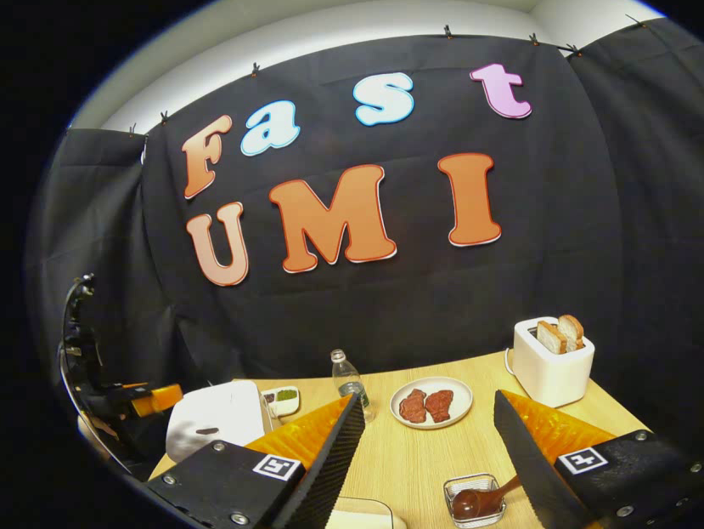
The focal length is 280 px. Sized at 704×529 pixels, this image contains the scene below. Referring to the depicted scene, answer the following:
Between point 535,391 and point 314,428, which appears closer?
point 314,428

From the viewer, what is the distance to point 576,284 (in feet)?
2.163

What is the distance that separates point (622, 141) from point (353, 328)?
116.5cm

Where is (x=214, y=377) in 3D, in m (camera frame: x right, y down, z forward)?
(-0.683, 0.559, 1.063)

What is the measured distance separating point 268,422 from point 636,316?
43.28 inches

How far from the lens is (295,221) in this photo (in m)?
0.817

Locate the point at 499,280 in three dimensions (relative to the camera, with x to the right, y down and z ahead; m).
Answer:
(0.438, 0.052, 0.727)

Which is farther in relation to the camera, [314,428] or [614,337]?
[614,337]

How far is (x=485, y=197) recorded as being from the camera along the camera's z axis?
0.696m

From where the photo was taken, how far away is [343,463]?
93mm

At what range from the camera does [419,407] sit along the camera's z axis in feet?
1.764

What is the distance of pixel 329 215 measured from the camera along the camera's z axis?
793mm

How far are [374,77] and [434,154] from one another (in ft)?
1.262

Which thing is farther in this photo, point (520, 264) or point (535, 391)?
point (520, 264)

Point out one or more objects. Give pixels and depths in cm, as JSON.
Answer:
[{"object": "toaster", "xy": [552, 361], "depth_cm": 36.3}]

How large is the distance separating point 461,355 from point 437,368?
0.131 m

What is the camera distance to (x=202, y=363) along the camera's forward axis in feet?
3.448

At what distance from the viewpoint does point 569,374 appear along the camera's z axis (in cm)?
34.8
